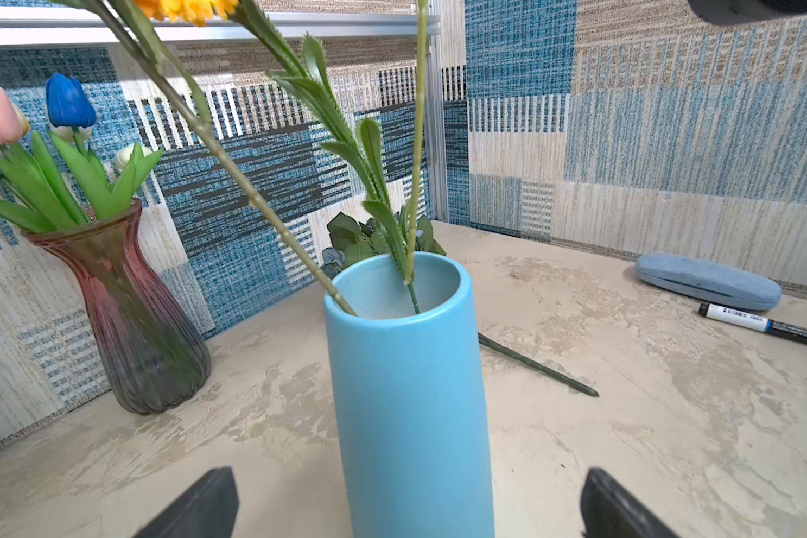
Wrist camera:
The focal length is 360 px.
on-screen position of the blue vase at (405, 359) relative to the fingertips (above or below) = above
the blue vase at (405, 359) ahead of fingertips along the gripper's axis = 2.3 in
